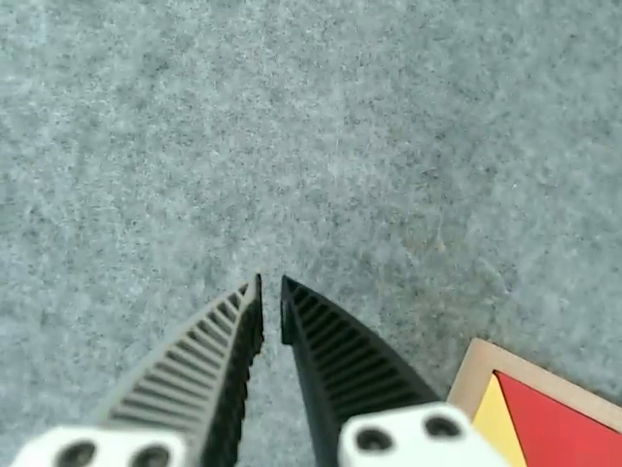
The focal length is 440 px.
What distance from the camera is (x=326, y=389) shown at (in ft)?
0.292

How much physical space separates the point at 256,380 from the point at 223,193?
0.076 m

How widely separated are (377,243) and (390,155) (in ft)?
0.130

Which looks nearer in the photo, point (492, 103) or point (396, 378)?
point (396, 378)

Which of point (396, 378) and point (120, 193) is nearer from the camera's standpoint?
point (396, 378)

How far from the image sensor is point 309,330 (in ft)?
0.356

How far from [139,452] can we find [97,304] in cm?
11.6

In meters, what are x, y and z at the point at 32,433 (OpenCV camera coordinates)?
(-0.101, 0.075, 0.165)

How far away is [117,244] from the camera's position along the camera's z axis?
0.569 feet

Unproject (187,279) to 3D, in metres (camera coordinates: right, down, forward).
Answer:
(-0.046, 0.019, 0.175)

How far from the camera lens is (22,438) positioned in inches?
6.42

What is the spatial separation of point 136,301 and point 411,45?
0.162m

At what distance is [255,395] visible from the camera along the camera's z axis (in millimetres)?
174

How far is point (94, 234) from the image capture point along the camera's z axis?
173mm

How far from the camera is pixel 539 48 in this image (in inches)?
8.12

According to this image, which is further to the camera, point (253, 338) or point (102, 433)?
point (253, 338)

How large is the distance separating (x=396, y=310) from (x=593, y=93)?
5.48 inches

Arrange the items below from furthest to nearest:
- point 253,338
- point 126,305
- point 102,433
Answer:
point 126,305 → point 253,338 → point 102,433

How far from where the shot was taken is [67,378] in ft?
0.547

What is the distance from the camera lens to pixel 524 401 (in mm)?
181

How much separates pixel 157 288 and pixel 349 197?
0.283ft

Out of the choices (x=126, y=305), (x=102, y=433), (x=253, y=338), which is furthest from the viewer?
(x=126, y=305)

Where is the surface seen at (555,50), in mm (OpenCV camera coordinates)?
(117, -84, 207)
